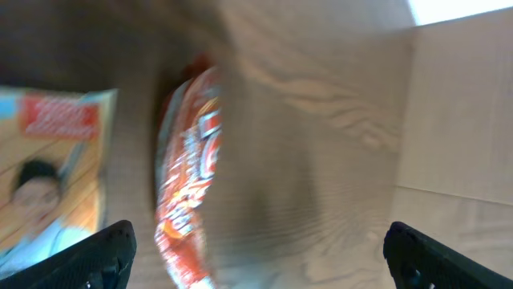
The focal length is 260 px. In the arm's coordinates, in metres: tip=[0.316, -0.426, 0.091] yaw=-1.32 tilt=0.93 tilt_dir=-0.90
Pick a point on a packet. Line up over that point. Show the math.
Packet: pixel (188, 168)
Going straight down, the gripper lands at: (133, 187)
Offset right in the picture ≈ 0.019 m
Offset up in the picture ≈ 0.013 m
Picture right, in the arm's axes = (cos(yaw), sin(yaw)) = (cos(-1.32), sin(-1.32)) = (0.248, -0.969)
Picture up, in the arm's axes = (-sin(yaw), cos(yaw)) = (0.969, 0.248)
Move = offset right × picture right + offset up × picture up = 0.019 × (0.248, -0.969) + 0.013 × (0.969, 0.248) = (0.017, -0.015) m
Target = tip + move = (0.316, -0.426) + (0.017, -0.015) = (0.333, -0.441) m
Length of the move = √(0.017² + (-0.015)²) = 0.023 m
Already lined up (within 0.02 m)? 0.023 ≥ 0.02, so no
